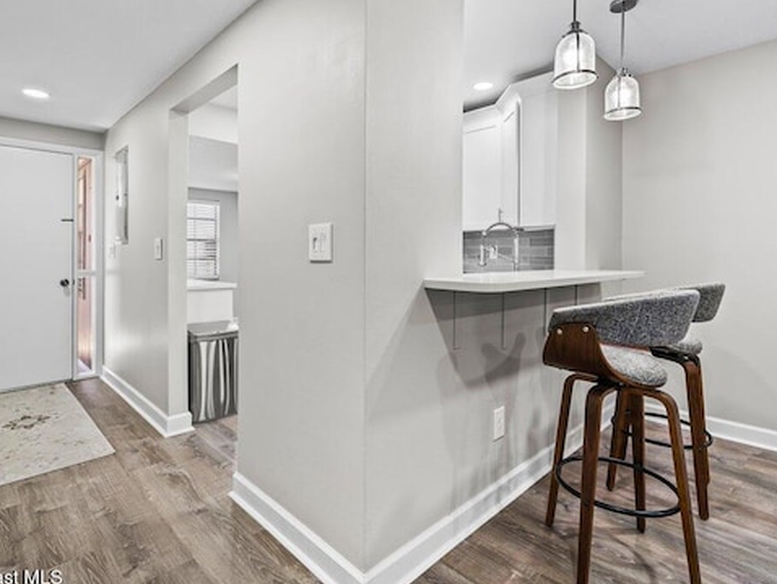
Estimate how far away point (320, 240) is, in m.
1.664
